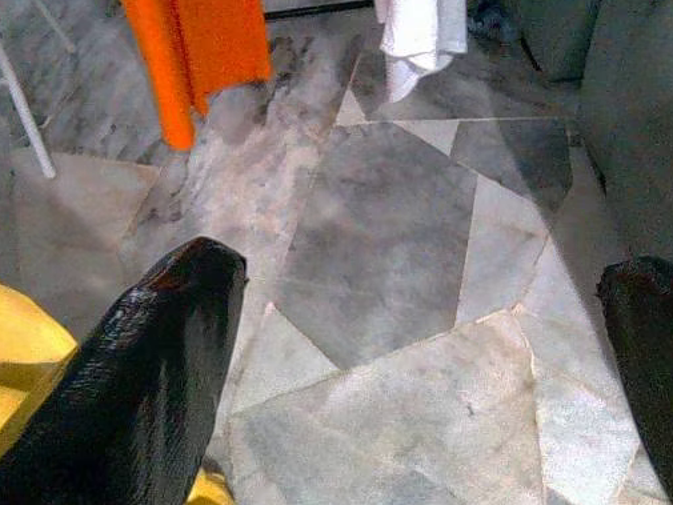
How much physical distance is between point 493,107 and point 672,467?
1.032 metres

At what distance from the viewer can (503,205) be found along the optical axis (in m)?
0.899

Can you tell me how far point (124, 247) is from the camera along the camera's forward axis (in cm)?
92.1

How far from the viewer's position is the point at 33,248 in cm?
93.6

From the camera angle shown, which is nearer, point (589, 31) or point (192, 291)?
point (192, 291)

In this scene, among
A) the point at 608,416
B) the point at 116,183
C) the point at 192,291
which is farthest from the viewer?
the point at 116,183

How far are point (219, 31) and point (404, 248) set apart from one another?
1.500ft

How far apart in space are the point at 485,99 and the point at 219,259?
1.043 m

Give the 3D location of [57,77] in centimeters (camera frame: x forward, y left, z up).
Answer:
(118.3, 59.4, 37.4)

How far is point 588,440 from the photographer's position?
0.702 metres

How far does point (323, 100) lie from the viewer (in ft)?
3.539

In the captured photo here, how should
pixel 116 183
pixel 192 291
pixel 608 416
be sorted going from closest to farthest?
pixel 192 291
pixel 608 416
pixel 116 183

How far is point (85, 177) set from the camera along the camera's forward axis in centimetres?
101.5

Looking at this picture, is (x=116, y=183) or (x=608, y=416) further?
(x=116, y=183)

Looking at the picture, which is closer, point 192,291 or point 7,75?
point 192,291

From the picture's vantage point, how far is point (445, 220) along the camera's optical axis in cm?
89.5

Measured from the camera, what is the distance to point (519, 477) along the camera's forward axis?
689 mm

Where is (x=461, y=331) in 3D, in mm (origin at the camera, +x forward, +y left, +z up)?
(794, -187, -117)

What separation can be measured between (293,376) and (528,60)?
79.9 centimetres

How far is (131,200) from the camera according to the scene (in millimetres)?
976

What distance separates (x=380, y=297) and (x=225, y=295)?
751mm

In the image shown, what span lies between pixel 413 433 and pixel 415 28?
1.847ft

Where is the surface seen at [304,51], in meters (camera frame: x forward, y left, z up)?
(1.171, 0.069, 0.438)
